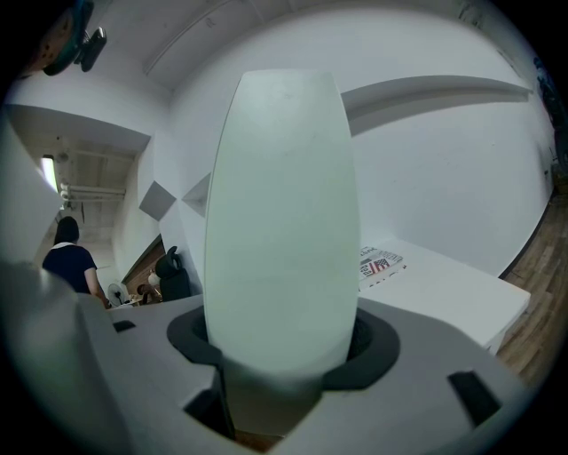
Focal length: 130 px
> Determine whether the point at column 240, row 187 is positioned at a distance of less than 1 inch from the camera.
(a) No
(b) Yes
(a)
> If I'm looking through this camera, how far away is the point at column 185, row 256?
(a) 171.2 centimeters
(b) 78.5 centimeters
(b)
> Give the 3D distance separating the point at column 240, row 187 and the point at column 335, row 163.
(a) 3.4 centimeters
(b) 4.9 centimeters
(b)
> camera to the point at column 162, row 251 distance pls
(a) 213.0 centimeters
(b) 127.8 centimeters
(b)
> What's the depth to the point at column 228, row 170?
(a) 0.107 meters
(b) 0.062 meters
(b)
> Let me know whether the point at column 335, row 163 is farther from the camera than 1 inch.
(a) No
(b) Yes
(b)
